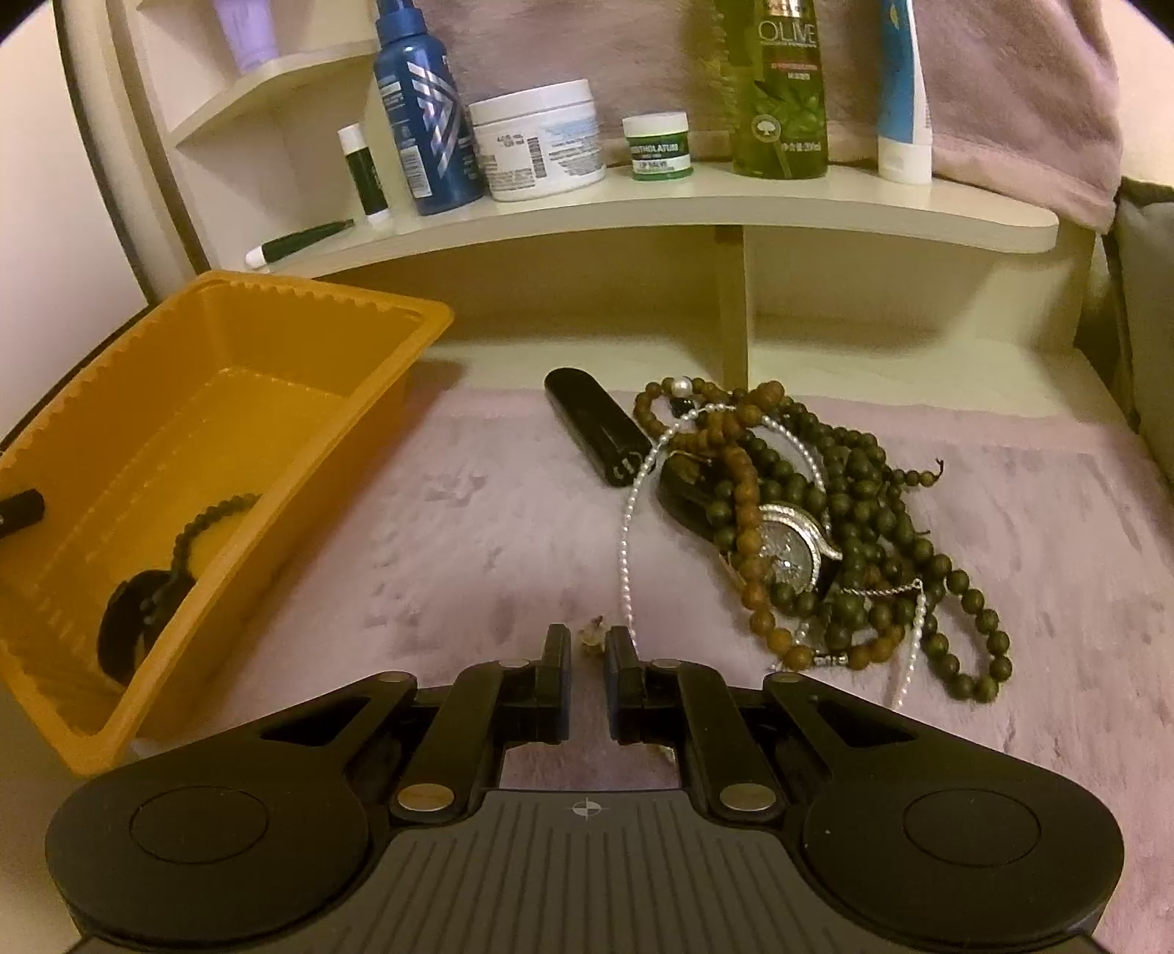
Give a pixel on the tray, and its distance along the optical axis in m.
(294,290), 0.277 m
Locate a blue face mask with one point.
I can't spot any blue face mask.
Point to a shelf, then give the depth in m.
(661,205), 0.206 m
